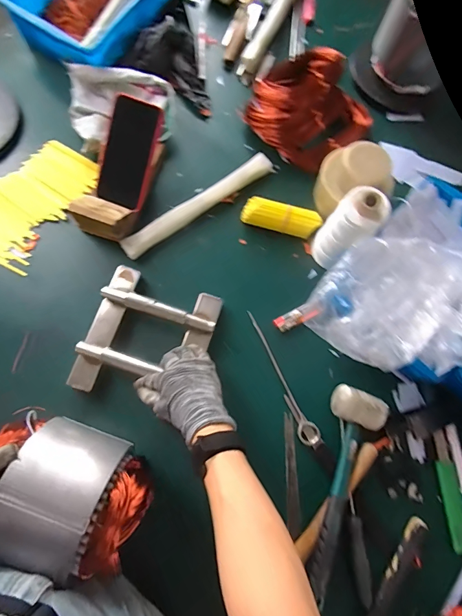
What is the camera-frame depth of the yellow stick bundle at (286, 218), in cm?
61.9
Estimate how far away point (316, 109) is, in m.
0.627
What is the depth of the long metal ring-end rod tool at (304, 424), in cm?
56.7
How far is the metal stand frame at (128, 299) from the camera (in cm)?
54.4
